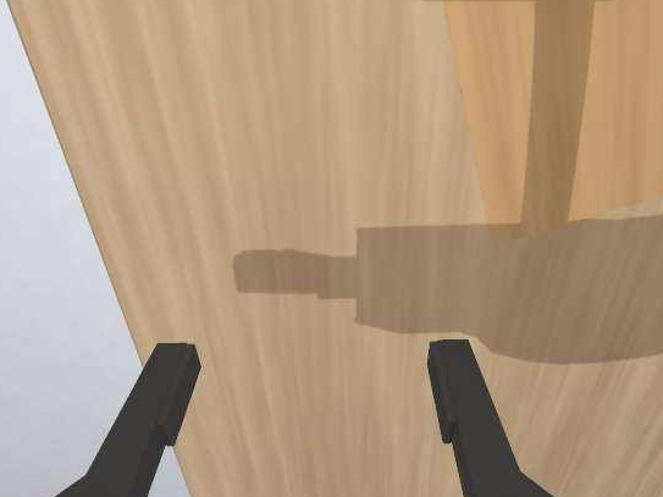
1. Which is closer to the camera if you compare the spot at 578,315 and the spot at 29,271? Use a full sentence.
Weighing the spot at 578,315 against the spot at 29,271 for camera distance, the nearer is the spot at 578,315.
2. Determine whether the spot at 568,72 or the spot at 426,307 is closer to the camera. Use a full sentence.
Of the spot at 568,72 and the spot at 426,307, the camera is closer to the spot at 568,72.
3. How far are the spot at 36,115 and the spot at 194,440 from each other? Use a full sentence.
Between the spot at 36,115 and the spot at 194,440, the distance is 104.0 cm.
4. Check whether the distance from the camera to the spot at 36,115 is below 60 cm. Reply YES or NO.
NO.
